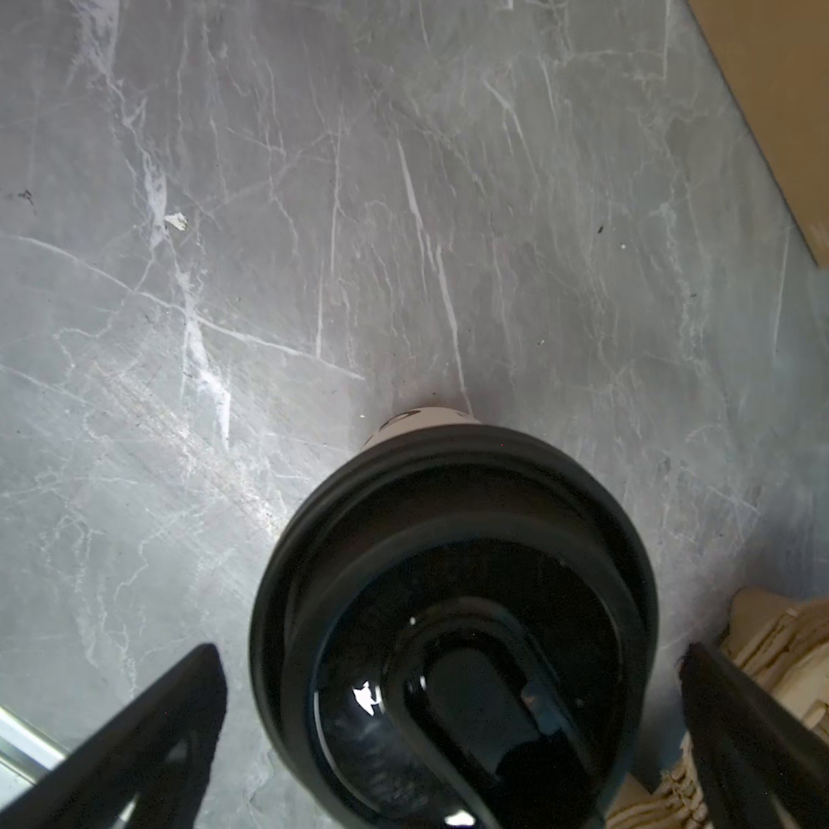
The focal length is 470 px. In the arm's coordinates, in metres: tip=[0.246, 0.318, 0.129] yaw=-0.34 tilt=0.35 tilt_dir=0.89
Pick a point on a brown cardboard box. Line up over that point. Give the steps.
Brown cardboard box: pixel (796, 56)
Where the gripper would land: (456, 670)
Error right in the picture ≈ 0.131 m
Error up in the picture ≈ 0.157 m
Picture right, in the arm's axes = (cos(yaw), sin(yaw)) = (cos(-0.34), sin(-0.34)) = (0.943, -0.333)
Picture up, in the arm's axes = (-sin(yaw), cos(yaw)) = (0.333, 0.943)
Move = error right · picture right + error up · picture up = 0.131 · (0.943, -0.333) + 0.157 · (0.333, 0.943) = (0.176, 0.104) m
Target = tip + move = (0.246, 0.318) + (0.176, 0.104) = (0.422, 0.422) m
Length of the move = √(0.176² + 0.104²) = 0.204 m
Lined up before moving (within 0.02 m)? 0.204 ≥ 0.02, so no
